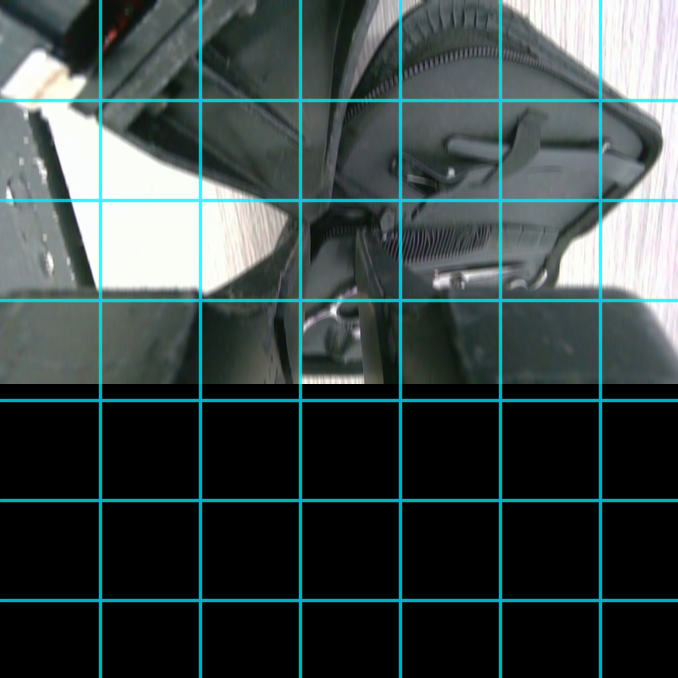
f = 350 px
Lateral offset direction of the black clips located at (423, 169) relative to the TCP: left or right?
right
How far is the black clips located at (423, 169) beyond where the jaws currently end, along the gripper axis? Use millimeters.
25
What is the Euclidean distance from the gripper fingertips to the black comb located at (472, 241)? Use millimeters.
108
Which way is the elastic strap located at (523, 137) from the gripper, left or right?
right
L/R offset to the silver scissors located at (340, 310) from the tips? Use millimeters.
3 to the right
